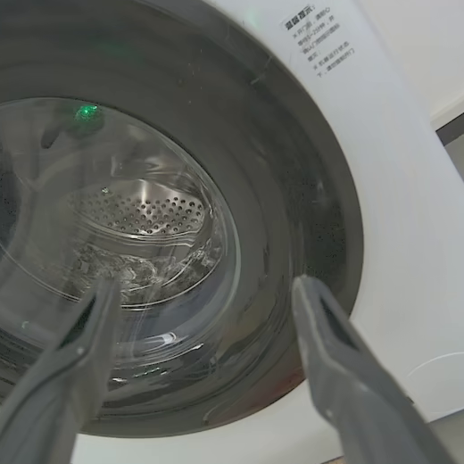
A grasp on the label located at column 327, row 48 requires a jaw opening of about 1.2 inches.
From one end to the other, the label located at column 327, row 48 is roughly 1.8 inches.
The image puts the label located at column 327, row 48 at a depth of 12.3 inches.
